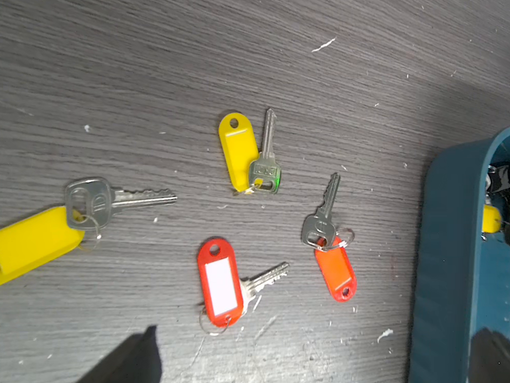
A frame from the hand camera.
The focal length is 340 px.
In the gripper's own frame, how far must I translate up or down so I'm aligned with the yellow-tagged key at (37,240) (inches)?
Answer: down: 0.8in
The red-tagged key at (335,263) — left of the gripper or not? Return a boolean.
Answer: false
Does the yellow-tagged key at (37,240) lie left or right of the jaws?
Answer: left
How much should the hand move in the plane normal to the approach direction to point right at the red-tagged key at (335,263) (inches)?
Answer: right: 0.8in; down: 3.4in
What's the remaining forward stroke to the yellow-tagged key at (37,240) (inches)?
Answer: 2.8in
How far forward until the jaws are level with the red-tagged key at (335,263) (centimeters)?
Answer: 12.9cm
